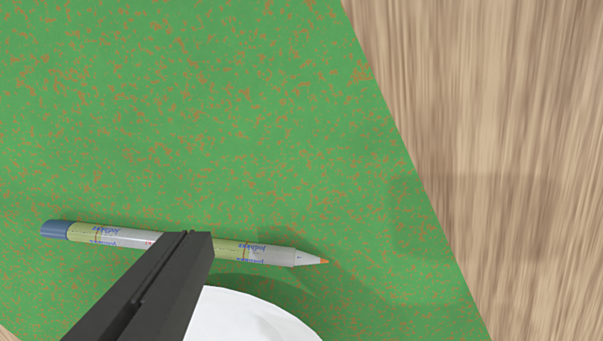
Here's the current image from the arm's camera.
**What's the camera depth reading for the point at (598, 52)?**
The depth is 3.8in.

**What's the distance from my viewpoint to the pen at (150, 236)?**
About 5.1in from the camera.

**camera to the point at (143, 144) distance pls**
4.7in from the camera.

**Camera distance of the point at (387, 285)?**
Around 5.5in.

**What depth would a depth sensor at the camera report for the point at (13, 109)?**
The depth is 4.6in.

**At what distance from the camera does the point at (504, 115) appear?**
Looks like 4.2in.

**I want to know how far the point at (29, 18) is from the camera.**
It's 4.0in away.

